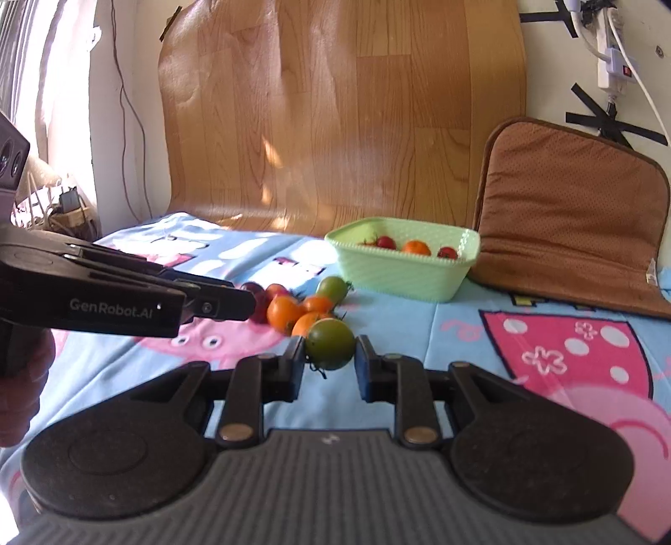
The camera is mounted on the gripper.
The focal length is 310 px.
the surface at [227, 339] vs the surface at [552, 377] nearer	surface at [552, 377]
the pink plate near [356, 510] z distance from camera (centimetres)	No pink plate visible.
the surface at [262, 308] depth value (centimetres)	28.2
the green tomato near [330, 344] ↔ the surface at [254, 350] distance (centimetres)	13.3
